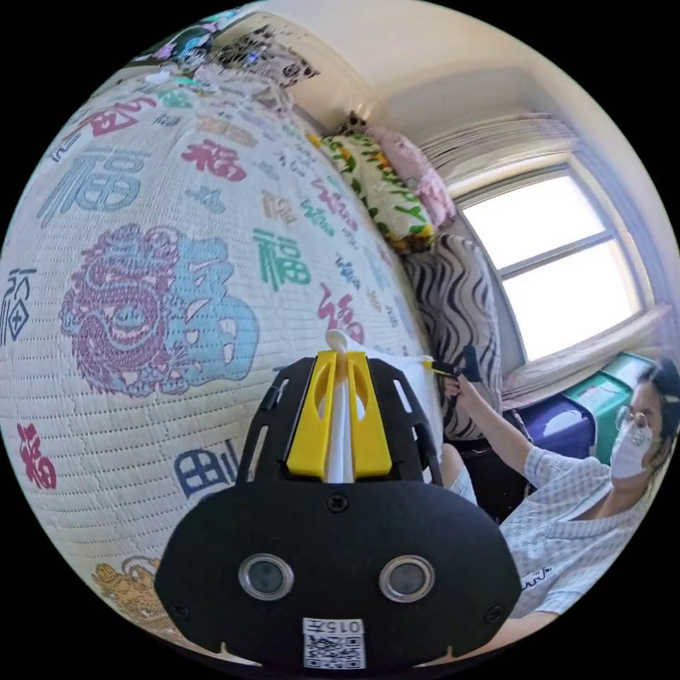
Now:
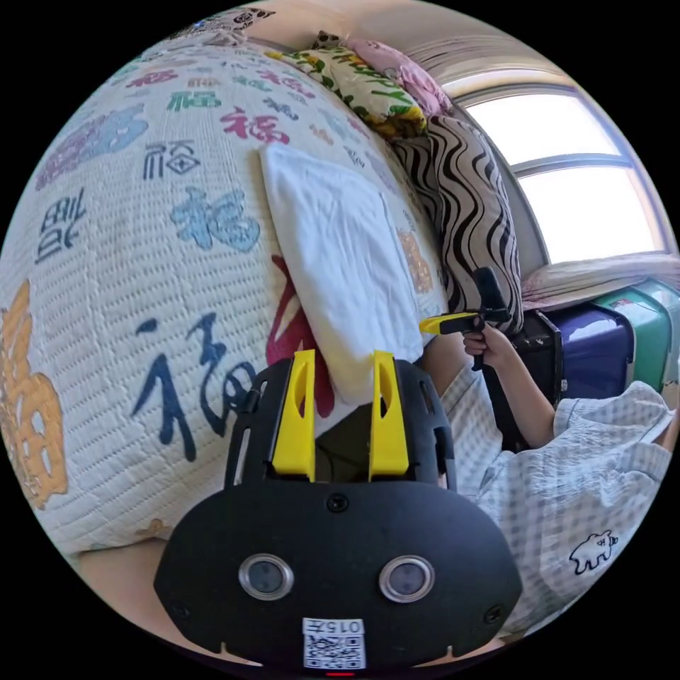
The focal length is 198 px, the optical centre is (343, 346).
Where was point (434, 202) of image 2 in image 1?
[433, 319]
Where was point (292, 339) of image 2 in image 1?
hidden
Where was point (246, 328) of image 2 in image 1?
hidden
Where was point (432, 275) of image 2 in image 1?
[434, 405]
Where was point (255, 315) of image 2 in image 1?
hidden
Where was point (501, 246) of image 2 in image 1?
[488, 370]
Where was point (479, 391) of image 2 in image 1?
[466, 495]
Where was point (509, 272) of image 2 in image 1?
[492, 390]
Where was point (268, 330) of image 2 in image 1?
hidden
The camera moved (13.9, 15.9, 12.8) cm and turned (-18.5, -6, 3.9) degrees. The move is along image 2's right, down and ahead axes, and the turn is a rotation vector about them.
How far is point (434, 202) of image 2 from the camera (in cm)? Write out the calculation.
In image 1: (433, 319)
Lens distortion: too large to triangulate
Estimated depth ≈ 63.5 cm
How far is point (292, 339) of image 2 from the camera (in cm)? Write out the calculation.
In image 1: hidden, so can't triangulate
Estimated depth ≈ 16.5 cm
